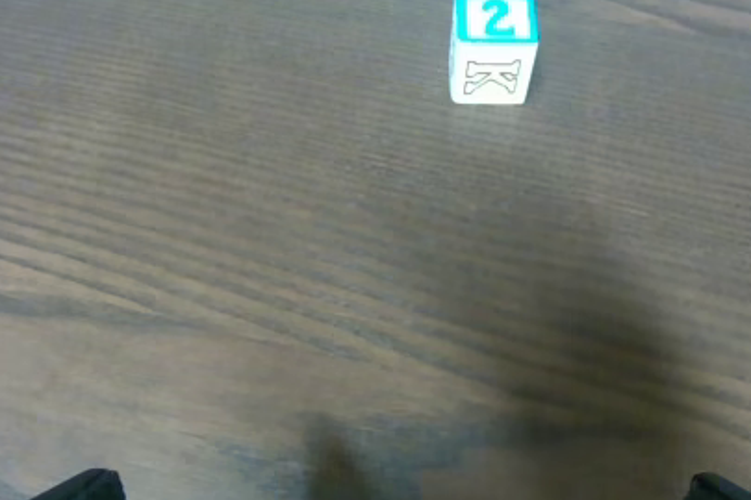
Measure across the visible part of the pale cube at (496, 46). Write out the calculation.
Physical size: about 3.0 cm
Edges: (452, 45), (537, 48)
Apparent size = sqrt((537 - 452)^2 + (48 - 45)^2) = 85 px
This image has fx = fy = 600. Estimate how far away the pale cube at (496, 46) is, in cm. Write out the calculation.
Distance = focal length * physical size / apparent size = 600 * 3.0 / 85 = 21.2 cm
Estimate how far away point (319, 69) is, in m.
0.247
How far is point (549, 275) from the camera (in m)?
0.202
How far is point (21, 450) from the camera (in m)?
0.176
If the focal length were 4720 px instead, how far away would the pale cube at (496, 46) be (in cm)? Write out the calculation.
Distance = focal length * physical size / apparent size = 4720 * 3.0 / 85 = 166.6 cm
